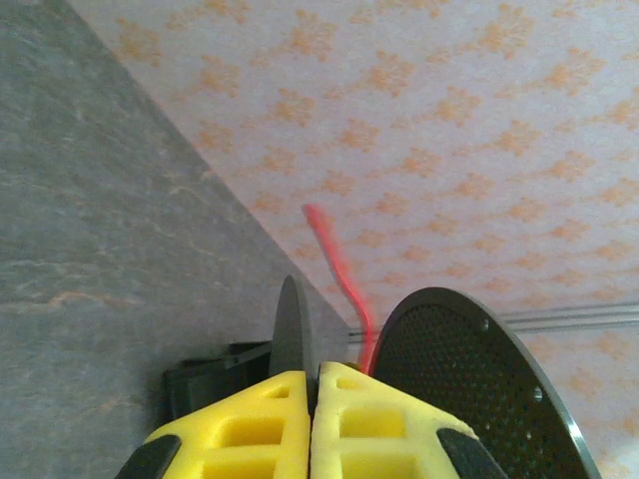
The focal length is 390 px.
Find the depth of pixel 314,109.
Approx. 49.4 centimetres.
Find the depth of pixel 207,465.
Approx. 5.8 centimetres.
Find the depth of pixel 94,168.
Approx. 40.7 centimetres.
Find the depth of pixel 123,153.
Approx. 44.5 centimetres.
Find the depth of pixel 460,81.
Approx. 44.1 centimetres.
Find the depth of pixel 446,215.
Approx. 62.4 centimetres.
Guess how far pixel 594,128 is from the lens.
Approx. 46.7 centimetres.
